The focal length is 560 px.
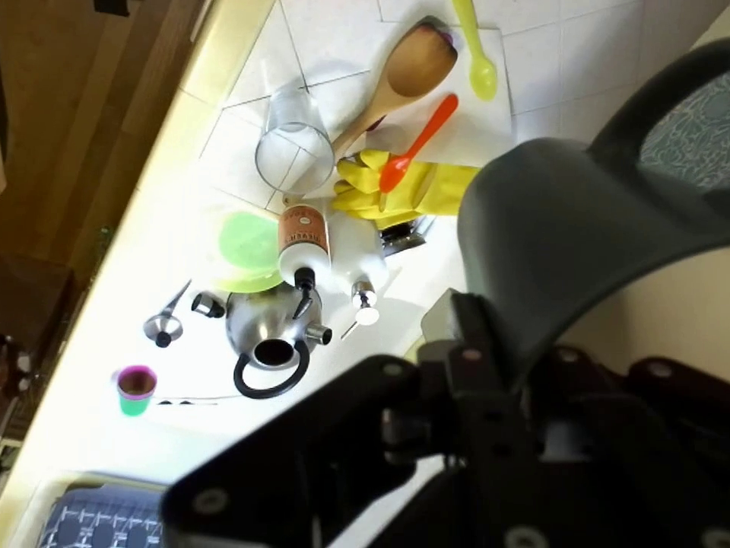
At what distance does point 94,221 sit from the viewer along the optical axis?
1746 mm

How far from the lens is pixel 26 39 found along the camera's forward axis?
54.85 inches

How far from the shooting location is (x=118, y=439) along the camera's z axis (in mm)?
1201

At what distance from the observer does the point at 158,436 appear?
50.68 inches

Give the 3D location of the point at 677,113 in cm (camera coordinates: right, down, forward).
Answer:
(21.6, -11.1, 38.0)

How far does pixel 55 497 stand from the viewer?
1132mm

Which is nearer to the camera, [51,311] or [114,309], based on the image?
[114,309]

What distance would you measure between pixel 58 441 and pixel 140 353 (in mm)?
208

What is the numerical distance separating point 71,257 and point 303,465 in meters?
1.95

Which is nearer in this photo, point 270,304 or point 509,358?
point 509,358

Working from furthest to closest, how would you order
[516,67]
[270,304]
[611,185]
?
[270,304] → [516,67] → [611,185]

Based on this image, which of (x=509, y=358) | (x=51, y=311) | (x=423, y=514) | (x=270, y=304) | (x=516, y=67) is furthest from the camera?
(x=51, y=311)

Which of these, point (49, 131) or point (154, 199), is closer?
point (154, 199)

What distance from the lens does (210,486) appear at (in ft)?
0.29

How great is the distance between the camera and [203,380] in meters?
1.23

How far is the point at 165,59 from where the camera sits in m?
1.49

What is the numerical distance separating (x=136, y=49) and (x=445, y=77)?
1.09m

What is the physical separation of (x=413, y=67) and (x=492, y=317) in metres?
0.59

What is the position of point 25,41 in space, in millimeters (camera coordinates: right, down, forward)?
(-829, -569, 1395)

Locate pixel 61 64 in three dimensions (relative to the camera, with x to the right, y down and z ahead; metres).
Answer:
(-0.768, -0.532, 1.445)

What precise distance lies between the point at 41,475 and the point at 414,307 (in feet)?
2.58

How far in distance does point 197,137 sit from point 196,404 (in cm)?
74.6

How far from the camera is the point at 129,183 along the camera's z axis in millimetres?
1685
